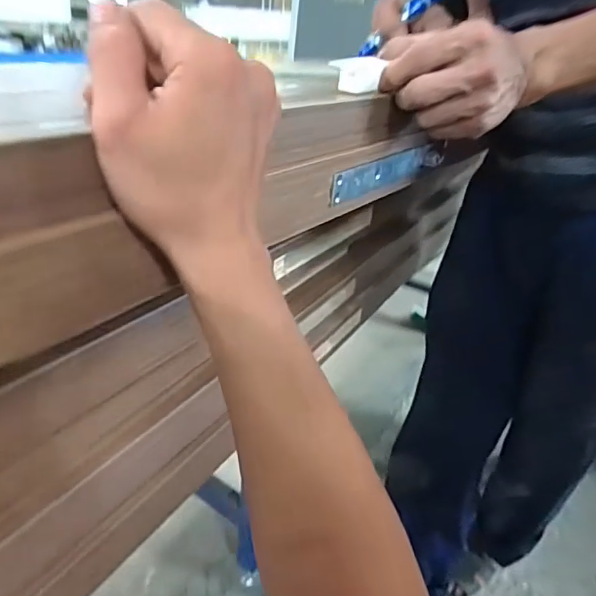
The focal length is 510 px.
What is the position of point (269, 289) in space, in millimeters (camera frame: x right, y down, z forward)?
(-15, -4, 250)

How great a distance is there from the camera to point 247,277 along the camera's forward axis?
0.236 meters

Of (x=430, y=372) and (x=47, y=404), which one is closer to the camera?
(x=47, y=404)

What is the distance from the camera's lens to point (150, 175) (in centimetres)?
21.0

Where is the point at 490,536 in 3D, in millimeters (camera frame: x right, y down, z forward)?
(354, 444, 971)

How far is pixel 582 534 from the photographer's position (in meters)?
1.146

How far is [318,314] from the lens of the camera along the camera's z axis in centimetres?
65.4

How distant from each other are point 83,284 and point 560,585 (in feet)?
4.010

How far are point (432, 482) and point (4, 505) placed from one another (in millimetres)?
722

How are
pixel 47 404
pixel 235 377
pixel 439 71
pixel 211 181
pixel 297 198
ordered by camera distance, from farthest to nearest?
1. pixel 439 71
2. pixel 297 198
3. pixel 47 404
4. pixel 235 377
5. pixel 211 181

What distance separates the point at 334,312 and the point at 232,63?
491 millimetres

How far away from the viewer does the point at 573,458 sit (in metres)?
0.759

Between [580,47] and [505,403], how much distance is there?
49.1 centimetres

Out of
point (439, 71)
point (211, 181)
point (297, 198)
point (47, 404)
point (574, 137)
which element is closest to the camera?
point (211, 181)

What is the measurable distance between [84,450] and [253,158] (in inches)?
9.91

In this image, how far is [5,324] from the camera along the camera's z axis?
0.641 ft

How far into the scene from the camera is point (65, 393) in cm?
32.3

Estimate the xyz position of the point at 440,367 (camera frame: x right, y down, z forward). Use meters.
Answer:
(0.221, 0.110, 0.822)

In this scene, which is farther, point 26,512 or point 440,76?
point 440,76

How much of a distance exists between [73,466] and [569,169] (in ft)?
1.862

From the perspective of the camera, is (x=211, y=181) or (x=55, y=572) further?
(x=55, y=572)

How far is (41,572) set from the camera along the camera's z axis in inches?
13.16

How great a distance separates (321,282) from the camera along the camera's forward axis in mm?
644
